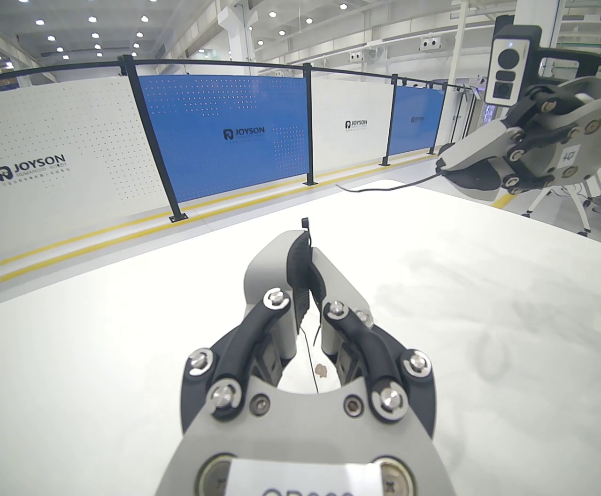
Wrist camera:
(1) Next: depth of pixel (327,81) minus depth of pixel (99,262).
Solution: approximately 0.77m
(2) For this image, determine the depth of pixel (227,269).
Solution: approximately 0.36m
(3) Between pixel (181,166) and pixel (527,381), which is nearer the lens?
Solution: pixel (527,381)
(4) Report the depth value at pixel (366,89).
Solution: approximately 2.57m
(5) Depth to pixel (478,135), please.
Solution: approximately 0.16m
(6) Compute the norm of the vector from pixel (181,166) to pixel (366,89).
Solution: approximately 2.24m
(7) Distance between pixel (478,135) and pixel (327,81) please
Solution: approximately 2.70m
